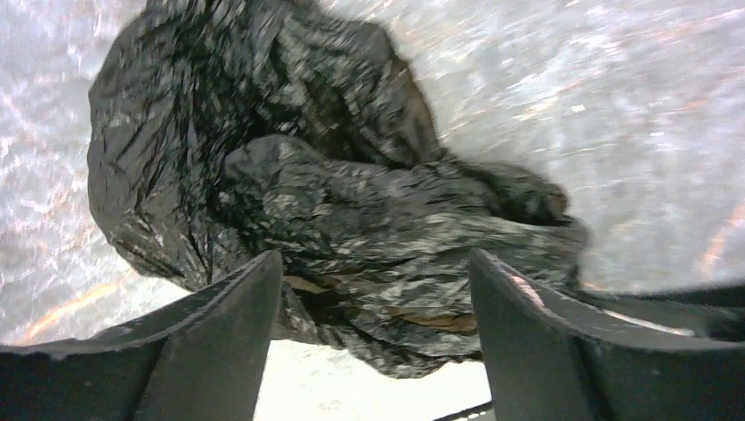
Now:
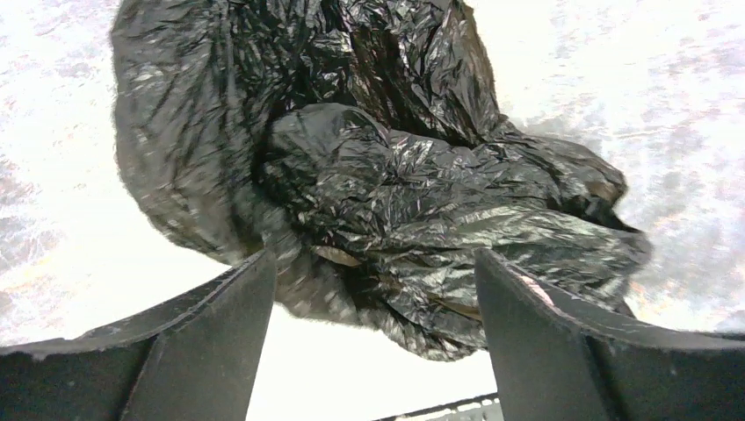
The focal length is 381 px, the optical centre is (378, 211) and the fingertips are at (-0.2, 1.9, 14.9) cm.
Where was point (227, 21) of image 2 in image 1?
[190, 80]
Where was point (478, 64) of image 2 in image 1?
[419, 107]
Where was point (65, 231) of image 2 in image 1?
[63, 289]
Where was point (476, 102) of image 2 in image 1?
[420, 138]
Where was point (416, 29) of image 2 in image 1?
[358, 81]
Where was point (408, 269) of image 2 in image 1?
[365, 287]
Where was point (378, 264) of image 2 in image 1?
[337, 286]
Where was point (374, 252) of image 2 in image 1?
[332, 274]
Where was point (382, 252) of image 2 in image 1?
[339, 273]
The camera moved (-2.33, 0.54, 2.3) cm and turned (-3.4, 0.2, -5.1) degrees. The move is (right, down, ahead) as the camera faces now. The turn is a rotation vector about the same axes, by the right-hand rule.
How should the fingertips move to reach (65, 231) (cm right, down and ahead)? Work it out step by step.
Match in image 1: (63, 289)
Lens distortion: small
Without the rotation = (63, 289) rotated by (3.4, -0.2, 5.1) degrees = (59, 238)
Disparity in y = 238 - 231 = 7 px, too small to triangulate
Depth ~ 20.5 cm
Right of the camera ~ -17.1 cm
Down from the camera ~ 1.1 cm
Offset = (right, down, depth) - fingertips = (-17.1, 1.1, 20.5) - (-0.2, 1.9, 14.9) = (-16.9, -0.8, 5.6) cm
Is that point where the fingertips would close? no
